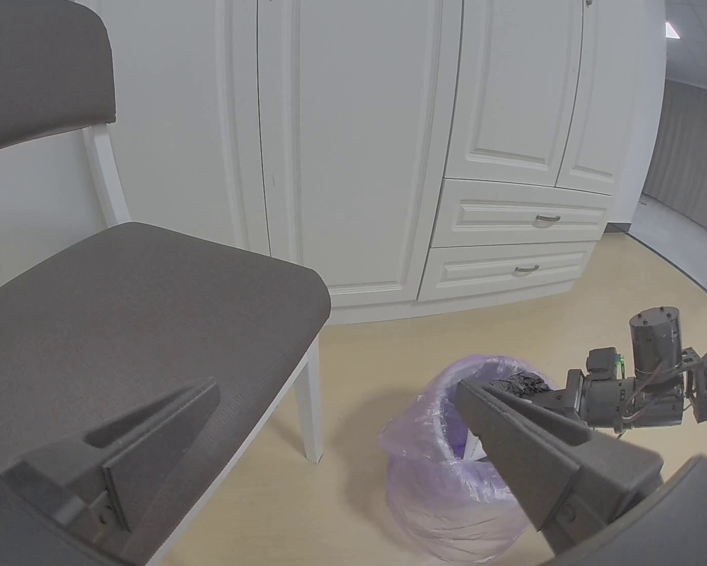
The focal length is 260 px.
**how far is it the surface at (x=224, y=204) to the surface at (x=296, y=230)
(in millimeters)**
169

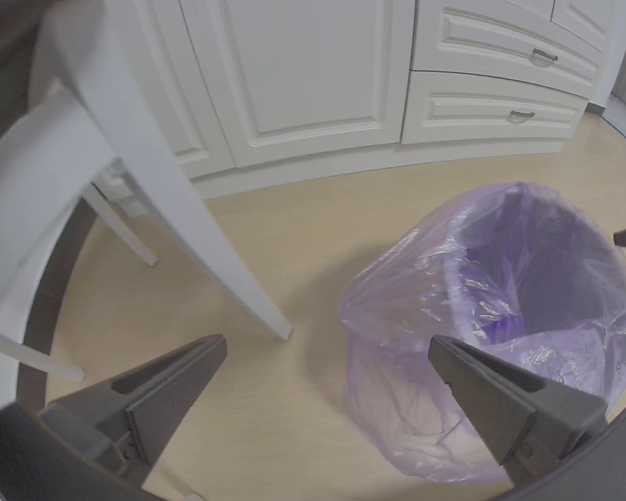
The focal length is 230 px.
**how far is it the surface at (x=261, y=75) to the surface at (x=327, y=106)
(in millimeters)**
146

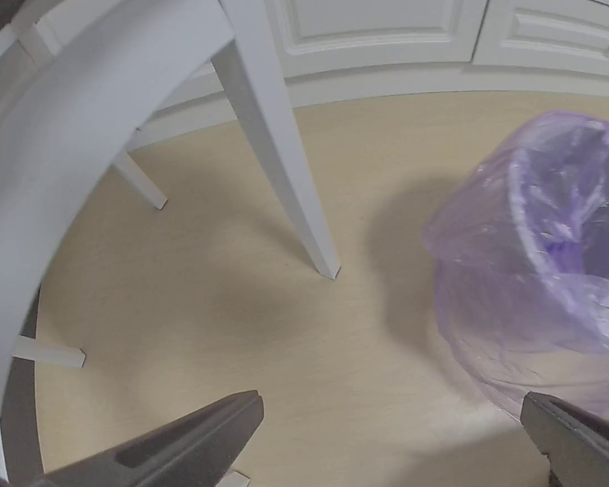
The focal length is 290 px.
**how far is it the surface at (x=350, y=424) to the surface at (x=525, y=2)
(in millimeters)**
747

